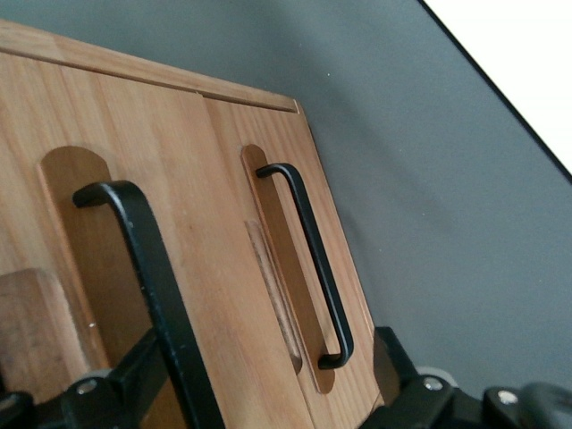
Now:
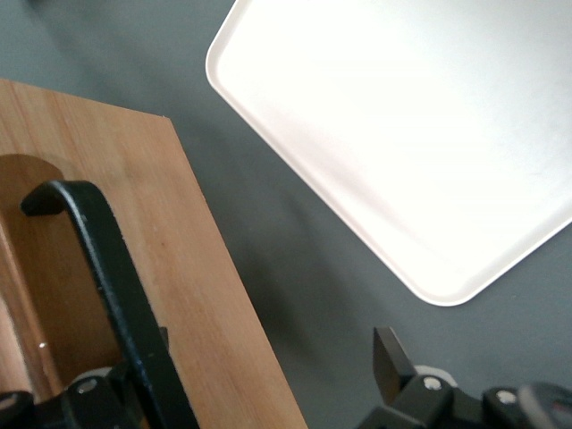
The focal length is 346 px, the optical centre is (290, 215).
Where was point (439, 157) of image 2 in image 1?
out of view
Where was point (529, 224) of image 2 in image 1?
out of view
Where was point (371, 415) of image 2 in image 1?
on the gripper
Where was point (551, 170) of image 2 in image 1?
out of view
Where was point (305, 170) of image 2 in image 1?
[505, 79]
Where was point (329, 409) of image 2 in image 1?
[459, 360]
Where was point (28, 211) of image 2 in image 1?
moved
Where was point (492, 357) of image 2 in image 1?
out of view
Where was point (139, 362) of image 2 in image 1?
on the gripper
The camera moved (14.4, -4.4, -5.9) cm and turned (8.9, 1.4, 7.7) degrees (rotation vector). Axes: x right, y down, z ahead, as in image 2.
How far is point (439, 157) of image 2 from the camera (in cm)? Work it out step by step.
Same point in image 1: out of view, so can't triangulate
Estimated depth: about 30.5 cm
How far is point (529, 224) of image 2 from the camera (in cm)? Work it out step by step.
Same point in image 1: out of view, so can't triangulate
Estimated depth: about 28.1 cm
